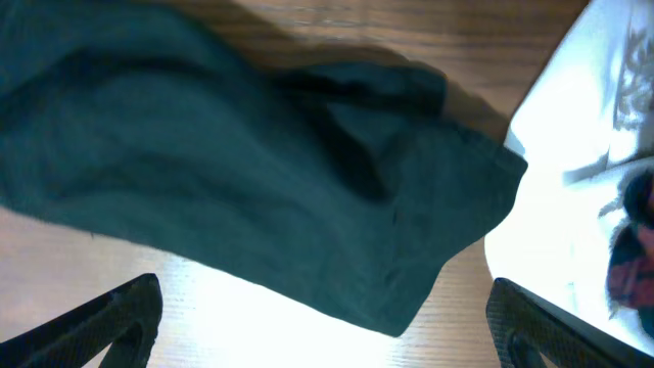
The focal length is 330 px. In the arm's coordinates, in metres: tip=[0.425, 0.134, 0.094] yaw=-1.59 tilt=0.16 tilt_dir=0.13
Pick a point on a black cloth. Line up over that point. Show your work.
Black cloth: pixel (298, 177)
Spot straight below the gripper: (327, 217)
Gap right in the image ≈ -0.013 m
Gap up in the image ≈ 0.020 m
Image right, in the arm's axes = (cos(yaw), sin(yaw)) = (cos(-1.59), sin(-1.59)) = (-0.019, -1.000)
Image up, in the arm's axes = (-sin(yaw), cos(yaw)) = (1.000, -0.019)
Move = gap right × image right + gap up × image up = -0.013 × (-0.019, -1.000) + 0.020 × (1.000, -0.019) = (0.020, 0.013) m
Target = tip + move = (0.425, 0.134) + (0.020, 0.013) = (0.445, 0.147) m
Length of the move = √(0.020² + 0.013²) = 0.024 m
Already lined up (within 0.02 m)? 0.024 ≥ 0.02, so no
